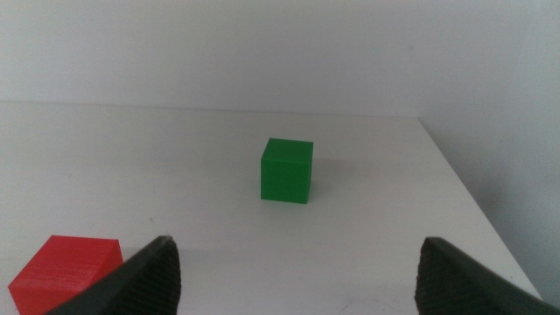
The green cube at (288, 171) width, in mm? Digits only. 52
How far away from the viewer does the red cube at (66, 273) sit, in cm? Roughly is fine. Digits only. 27
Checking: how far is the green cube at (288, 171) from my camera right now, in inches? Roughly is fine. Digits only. 16
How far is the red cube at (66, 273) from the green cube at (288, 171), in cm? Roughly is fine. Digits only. 22
